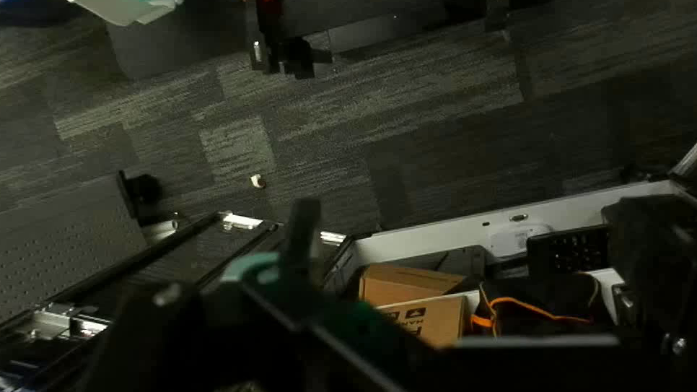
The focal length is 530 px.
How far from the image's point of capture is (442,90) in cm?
137.2

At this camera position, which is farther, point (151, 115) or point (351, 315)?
point (151, 115)

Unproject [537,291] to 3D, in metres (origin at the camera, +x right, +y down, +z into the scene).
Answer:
(0.303, 0.152, 0.828)

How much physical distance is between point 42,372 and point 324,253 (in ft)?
2.22

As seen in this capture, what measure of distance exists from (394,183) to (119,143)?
84.9cm

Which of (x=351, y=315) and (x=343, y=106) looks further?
(x=343, y=106)

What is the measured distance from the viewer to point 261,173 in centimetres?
155.1

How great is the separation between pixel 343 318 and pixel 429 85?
1340mm

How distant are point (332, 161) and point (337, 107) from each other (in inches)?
5.93

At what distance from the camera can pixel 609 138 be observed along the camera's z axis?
1293 mm

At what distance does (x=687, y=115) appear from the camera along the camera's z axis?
1239mm

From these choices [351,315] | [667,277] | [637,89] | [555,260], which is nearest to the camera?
[351,315]

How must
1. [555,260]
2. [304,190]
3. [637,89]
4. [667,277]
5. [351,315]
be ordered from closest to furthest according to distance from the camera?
1. [351,315]
2. [667,277]
3. [555,260]
4. [637,89]
5. [304,190]

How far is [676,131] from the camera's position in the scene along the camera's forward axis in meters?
1.25

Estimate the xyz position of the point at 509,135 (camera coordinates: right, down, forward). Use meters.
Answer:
(0.419, -0.158, 1.350)

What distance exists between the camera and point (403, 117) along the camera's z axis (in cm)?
141.1

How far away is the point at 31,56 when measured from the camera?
5.473ft

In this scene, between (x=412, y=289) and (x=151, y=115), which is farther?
(x=151, y=115)

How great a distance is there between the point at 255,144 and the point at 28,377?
895mm

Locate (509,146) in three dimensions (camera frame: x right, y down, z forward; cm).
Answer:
(42.1, -13.0, 135.6)

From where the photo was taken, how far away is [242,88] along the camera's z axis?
151.4 centimetres

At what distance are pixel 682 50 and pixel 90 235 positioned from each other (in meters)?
1.52

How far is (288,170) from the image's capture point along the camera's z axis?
1527 millimetres
